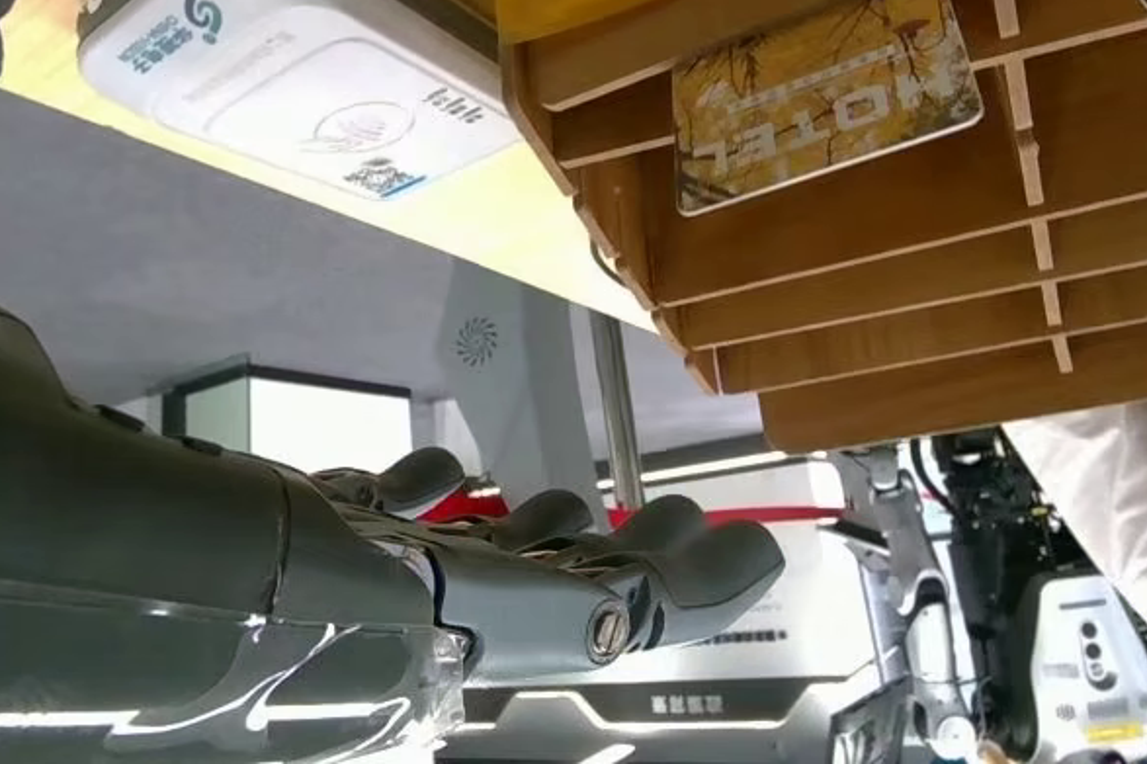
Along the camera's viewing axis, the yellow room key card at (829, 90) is 15 cm out.
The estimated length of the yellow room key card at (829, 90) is 5 cm.
